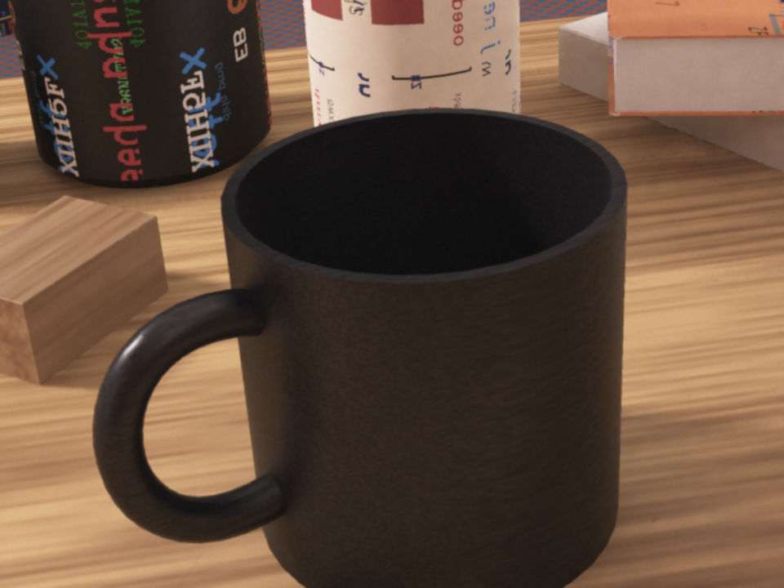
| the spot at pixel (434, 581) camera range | 29.1 cm |
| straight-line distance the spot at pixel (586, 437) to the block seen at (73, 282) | 16.7 cm |
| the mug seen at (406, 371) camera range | 26.5 cm |
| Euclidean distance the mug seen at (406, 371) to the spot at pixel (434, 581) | 5.2 cm |
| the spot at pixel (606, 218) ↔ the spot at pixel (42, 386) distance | 18.3 cm |
